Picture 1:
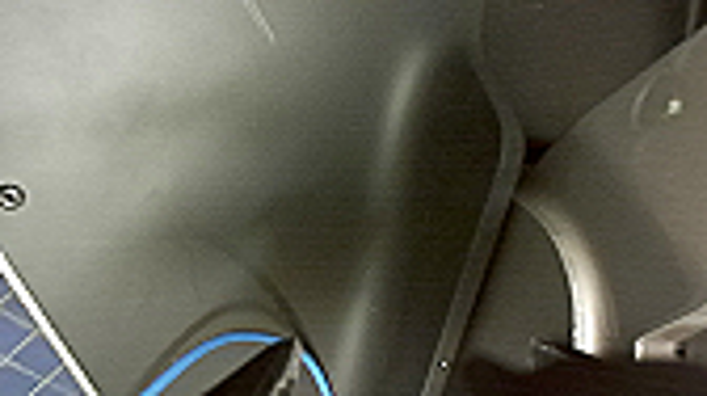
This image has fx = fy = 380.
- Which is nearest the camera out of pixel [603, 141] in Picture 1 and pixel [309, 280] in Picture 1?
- It looks like pixel [603, 141] in Picture 1 is nearer.
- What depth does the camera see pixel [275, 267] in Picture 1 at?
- I'd estimate 0.174 metres.
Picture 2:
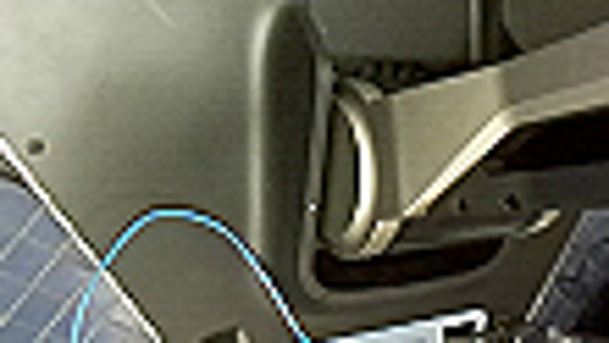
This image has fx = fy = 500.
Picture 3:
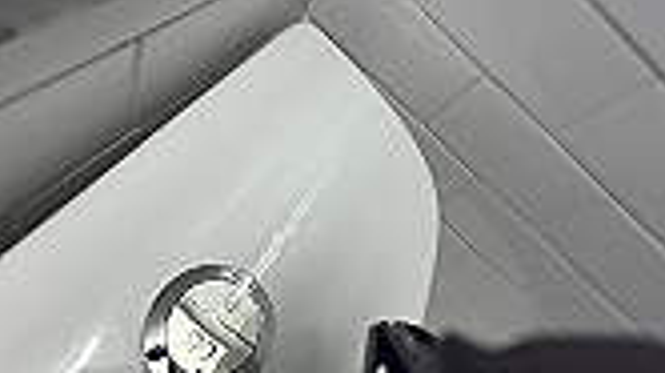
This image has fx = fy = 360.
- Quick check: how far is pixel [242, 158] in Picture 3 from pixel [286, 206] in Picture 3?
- 0.040 metres
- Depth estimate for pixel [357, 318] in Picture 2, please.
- The camera is 0.428 metres from pixel [357, 318] in Picture 2.
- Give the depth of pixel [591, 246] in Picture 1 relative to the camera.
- 0.127 metres from the camera.
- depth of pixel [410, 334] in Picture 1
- I'd estimate 0.172 metres.
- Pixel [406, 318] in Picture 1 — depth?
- Approximately 0.174 metres.
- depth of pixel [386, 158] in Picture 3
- About 0.275 metres.
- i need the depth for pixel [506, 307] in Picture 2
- Somewhere near 0.514 metres.
